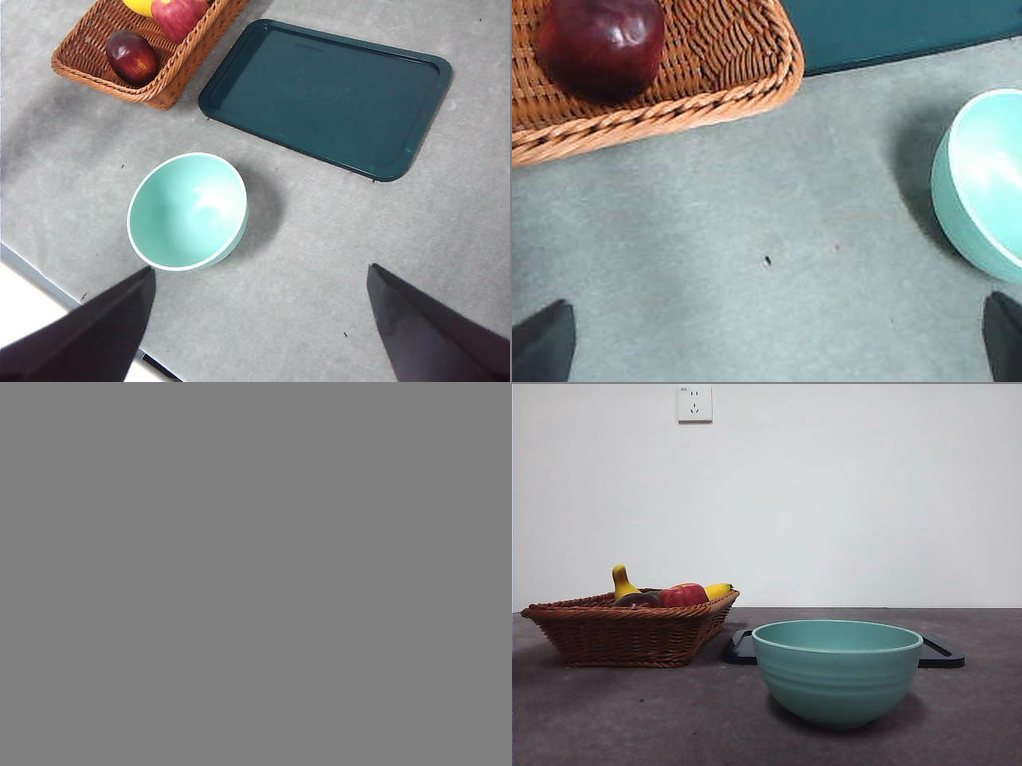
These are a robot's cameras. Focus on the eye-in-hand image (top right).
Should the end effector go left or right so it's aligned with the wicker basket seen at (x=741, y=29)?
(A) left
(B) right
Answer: A
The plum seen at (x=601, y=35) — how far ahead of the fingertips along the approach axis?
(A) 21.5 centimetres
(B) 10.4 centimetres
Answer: A
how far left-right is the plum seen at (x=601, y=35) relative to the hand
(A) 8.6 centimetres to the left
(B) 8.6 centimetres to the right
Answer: A
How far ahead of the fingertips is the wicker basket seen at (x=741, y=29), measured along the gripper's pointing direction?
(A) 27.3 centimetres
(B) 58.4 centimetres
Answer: A
